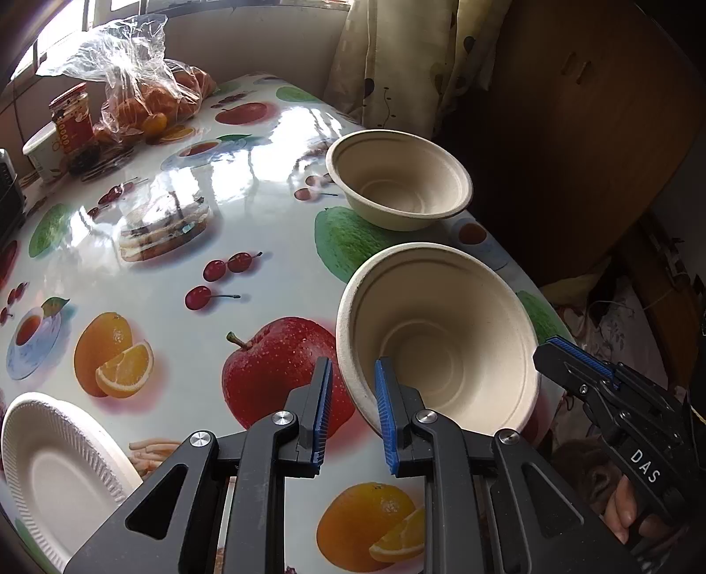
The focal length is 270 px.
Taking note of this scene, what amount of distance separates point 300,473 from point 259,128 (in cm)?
38.3

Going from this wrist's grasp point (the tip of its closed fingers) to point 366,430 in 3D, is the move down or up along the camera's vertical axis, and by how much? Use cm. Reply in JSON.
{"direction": "down", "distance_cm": 4.7}

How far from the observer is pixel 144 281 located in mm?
166

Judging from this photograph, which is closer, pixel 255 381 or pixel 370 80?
pixel 255 381

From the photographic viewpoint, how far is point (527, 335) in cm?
14.7

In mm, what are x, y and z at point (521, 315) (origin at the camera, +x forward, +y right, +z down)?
(153, 112, 13)

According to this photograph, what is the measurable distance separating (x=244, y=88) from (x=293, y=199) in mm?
361

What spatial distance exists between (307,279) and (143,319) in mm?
128

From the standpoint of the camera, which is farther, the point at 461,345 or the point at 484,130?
the point at 484,130

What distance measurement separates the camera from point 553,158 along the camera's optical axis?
0.564 metres

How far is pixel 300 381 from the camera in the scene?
160 mm

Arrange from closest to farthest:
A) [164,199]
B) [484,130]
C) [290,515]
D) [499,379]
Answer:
1. [290,515]
2. [499,379]
3. [164,199]
4. [484,130]

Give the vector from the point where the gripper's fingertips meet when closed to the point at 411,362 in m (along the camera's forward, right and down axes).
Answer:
(0.040, 0.039, 0.008)

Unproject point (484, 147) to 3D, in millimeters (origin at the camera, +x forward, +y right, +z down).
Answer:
(729, 446, -497)

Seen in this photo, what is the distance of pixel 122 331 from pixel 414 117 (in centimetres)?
56.6

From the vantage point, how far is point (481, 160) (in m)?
0.762

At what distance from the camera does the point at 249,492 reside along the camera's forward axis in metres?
0.048

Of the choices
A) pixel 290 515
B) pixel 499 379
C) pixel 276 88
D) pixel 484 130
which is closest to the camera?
pixel 290 515

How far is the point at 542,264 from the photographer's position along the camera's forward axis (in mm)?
742

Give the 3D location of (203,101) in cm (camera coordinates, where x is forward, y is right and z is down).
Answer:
(34.5, -26.9, -35.5)

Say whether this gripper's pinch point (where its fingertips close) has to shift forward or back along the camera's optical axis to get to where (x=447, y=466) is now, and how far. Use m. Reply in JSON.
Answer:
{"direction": "back", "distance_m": 0.073}

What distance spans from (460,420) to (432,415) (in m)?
0.091

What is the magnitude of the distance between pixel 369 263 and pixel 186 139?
326 mm

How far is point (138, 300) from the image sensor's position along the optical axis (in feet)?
0.516

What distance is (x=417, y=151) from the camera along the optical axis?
246 millimetres

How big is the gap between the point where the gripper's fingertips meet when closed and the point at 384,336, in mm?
41

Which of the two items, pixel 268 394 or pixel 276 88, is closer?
pixel 268 394
